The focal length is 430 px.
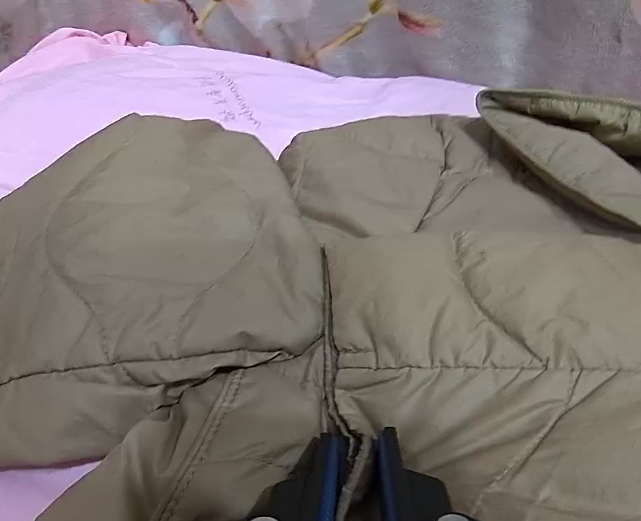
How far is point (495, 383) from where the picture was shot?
112 millimetres

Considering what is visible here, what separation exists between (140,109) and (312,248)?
0.203 meters

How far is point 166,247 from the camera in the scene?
0.150 m

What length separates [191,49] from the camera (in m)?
0.386

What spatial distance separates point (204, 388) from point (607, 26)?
40.5 cm

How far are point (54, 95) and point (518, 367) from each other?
37.0cm

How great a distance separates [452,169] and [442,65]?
209 mm

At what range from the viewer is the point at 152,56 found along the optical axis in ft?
1.192

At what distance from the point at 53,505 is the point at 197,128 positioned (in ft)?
0.590

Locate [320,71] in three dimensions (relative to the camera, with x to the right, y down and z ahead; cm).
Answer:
(-0.3, -19.1, 40.6)

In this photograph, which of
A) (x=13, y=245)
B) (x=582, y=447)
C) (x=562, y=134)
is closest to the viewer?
(x=582, y=447)

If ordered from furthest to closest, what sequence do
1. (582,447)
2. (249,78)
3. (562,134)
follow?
(249,78) → (562,134) → (582,447)

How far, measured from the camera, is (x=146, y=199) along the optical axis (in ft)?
0.536

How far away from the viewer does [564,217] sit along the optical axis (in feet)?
0.591

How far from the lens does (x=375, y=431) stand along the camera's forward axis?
107 millimetres

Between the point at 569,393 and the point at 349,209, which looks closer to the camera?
the point at 569,393

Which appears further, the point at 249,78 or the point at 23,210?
the point at 249,78

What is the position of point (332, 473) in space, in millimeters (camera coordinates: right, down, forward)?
(2, 46, 86)

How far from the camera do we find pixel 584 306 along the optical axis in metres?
0.127

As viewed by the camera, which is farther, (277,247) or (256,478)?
(277,247)

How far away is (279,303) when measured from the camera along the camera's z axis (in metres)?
0.138

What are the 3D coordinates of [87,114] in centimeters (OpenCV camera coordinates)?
(-17.0, -11.2, 27.1)

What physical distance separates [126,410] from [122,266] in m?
0.052
